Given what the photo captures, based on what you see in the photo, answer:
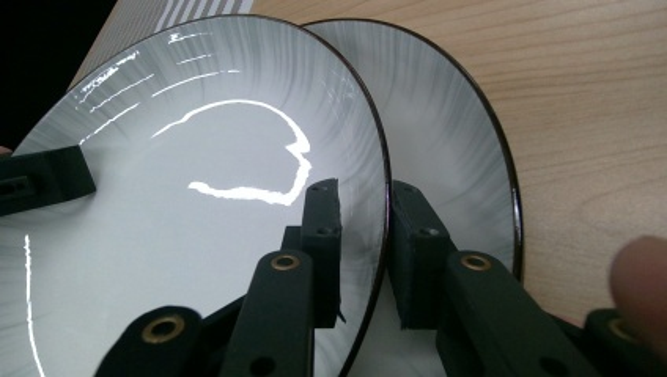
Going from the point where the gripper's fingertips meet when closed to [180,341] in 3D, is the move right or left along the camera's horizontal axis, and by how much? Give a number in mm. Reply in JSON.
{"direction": "left", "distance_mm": 32}

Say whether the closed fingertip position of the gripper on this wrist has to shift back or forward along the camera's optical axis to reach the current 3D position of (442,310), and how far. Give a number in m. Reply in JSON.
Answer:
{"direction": "back", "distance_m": 0.040}

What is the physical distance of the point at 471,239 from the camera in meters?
0.09

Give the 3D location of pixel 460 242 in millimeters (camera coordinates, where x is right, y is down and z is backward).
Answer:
(35, 15, -94)

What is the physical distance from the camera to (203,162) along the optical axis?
6.64 inches

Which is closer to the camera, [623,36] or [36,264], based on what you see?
[623,36]

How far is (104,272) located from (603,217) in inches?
8.12

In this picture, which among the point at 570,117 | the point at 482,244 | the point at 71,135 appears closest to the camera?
the point at 482,244

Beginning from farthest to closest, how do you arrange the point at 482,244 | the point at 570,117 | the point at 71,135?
the point at 71,135, the point at 570,117, the point at 482,244

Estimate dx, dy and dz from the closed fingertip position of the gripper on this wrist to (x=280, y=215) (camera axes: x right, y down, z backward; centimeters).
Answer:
(-3.0, 0.5, -2.6)

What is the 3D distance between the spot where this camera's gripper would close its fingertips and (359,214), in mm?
12

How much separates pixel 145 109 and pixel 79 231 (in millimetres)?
73

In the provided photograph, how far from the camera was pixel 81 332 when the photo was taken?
157mm

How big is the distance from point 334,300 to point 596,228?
0.08 m

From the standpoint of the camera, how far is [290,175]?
14.2 cm

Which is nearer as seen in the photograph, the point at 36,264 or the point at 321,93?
the point at 321,93

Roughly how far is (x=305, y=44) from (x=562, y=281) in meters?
0.12

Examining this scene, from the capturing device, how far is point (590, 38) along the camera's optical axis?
0.12 m

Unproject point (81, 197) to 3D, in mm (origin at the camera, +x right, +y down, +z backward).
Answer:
(-120, 4, -161)

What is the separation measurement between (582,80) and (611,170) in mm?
35

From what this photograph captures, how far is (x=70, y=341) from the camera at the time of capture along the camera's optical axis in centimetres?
15.5

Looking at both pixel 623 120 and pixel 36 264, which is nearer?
pixel 623 120

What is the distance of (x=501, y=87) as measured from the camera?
13.2cm

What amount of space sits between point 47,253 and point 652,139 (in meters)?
0.26

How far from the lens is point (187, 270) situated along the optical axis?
0.521 feet

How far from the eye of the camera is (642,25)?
115 millimetres

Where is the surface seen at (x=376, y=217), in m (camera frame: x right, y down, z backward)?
(0.012, 0.008, -0.095)
